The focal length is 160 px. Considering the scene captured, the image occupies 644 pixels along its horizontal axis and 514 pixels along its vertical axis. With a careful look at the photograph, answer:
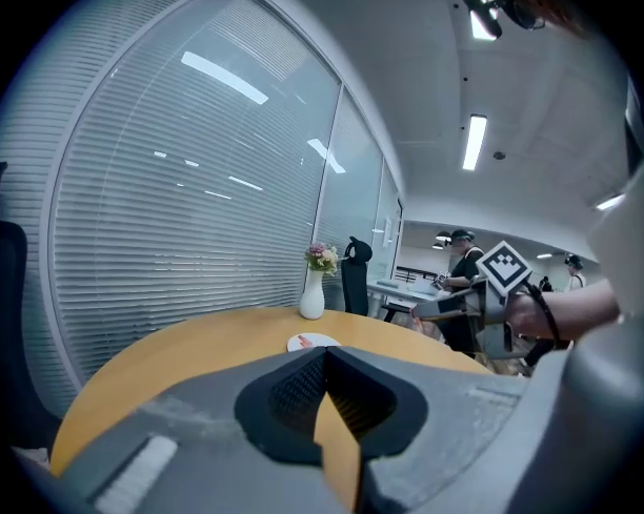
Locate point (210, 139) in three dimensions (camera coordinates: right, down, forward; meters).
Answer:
(-0.386, -0.420, 0.418)

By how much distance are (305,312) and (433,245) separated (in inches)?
184.49

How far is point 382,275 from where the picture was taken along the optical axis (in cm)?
247.9

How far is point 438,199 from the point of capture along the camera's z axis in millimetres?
3021

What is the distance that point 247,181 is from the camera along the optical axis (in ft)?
1.866

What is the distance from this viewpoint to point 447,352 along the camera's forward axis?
424mm

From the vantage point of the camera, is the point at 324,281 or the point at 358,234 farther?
the point at 358,234

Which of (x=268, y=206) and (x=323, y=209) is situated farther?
(x=323, y=209)

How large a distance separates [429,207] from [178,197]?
160.17 inches

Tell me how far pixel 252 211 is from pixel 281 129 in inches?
17.24

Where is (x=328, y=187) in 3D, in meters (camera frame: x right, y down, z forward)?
(0.045, -0.454, 0.991)

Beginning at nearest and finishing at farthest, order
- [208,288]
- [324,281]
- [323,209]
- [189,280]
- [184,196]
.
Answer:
1. [184,196]
2. [189,280]
3. [208,288]
4. [323,209]
5. [324,281]

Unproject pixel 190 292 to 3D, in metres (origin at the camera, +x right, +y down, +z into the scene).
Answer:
(-0.454, 0.121, 0.448)

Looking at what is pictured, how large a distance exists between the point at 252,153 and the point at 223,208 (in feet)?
0.854

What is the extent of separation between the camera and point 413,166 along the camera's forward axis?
3.232 metres

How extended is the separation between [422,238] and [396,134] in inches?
116.20

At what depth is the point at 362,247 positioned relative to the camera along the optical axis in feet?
3.580

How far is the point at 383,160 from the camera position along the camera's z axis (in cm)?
183.6

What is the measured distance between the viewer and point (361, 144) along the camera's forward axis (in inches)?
51.10

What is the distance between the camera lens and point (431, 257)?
398.1cm

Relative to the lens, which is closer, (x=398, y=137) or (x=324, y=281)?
(x=324, y=281)

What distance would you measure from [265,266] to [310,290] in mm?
247

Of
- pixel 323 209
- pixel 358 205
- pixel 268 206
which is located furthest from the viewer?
pixel 358 205
